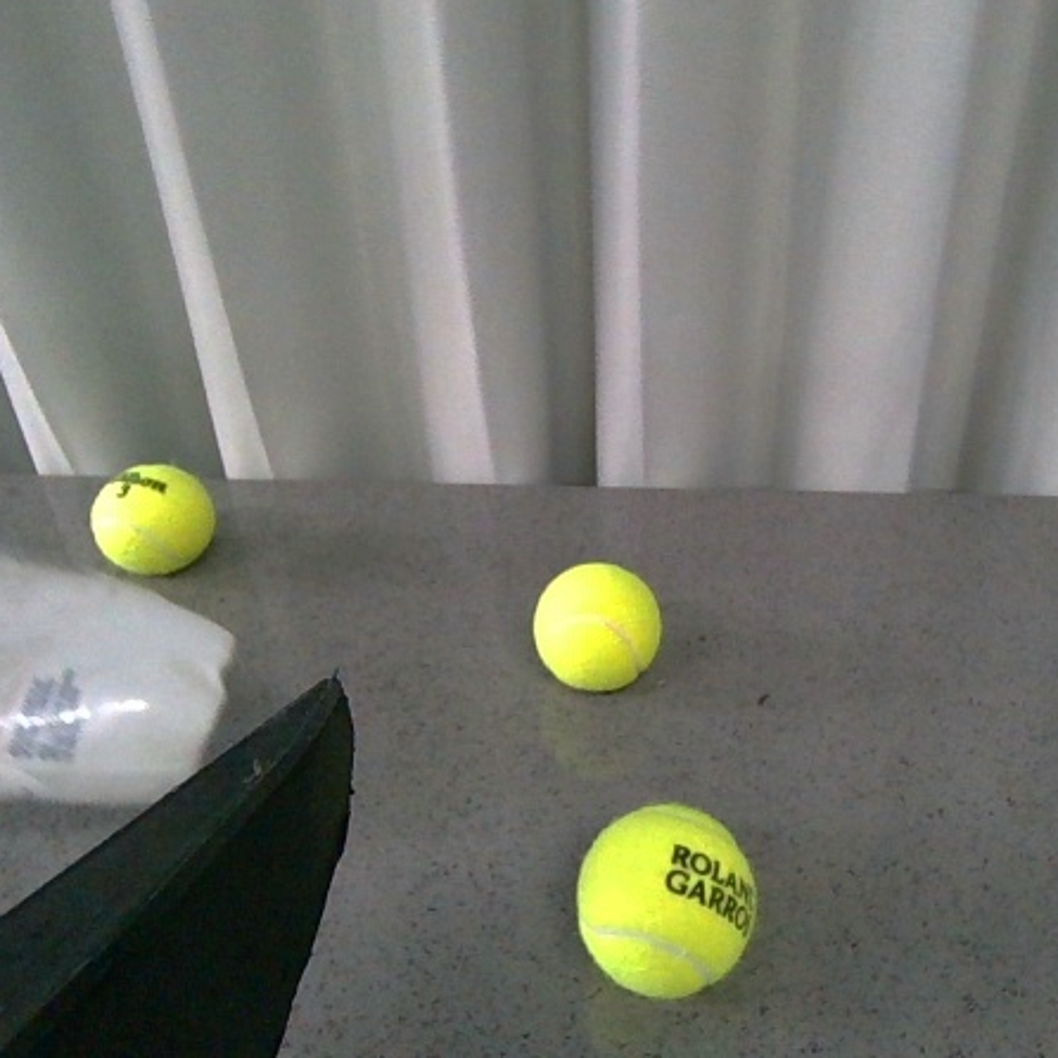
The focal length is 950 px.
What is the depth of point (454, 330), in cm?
64.2
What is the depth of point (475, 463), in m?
0.70
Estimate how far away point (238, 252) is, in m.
0.61
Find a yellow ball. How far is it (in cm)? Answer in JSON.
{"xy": [155, 513], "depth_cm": 56.6}
